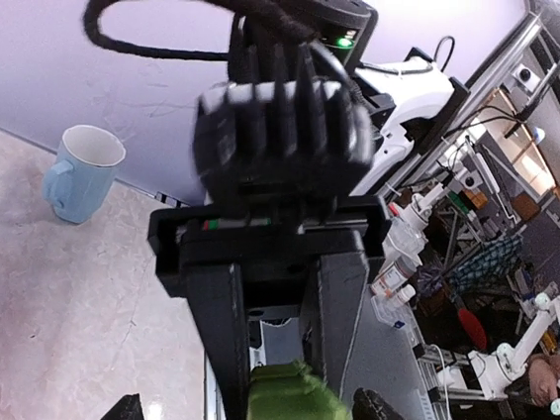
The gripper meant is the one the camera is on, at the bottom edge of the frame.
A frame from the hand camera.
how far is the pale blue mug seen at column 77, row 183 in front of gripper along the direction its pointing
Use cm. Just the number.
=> 30.1
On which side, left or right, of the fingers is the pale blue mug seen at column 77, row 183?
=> left
